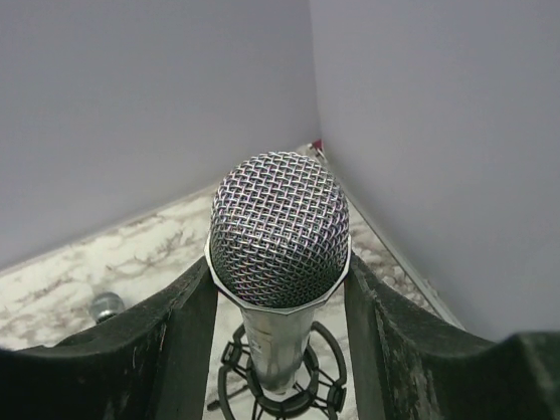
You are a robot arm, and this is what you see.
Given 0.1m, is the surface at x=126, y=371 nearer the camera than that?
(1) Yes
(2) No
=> 1
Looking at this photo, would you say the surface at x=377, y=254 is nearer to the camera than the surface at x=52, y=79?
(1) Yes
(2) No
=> 2
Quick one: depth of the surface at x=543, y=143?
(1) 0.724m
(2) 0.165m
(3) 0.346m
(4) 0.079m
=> 3
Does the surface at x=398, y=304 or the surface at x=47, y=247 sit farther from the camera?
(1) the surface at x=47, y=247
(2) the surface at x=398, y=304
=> 1
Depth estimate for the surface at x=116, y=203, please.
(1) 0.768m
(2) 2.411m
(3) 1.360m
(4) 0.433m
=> 1
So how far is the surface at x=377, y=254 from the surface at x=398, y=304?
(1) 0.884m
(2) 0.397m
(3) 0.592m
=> 3
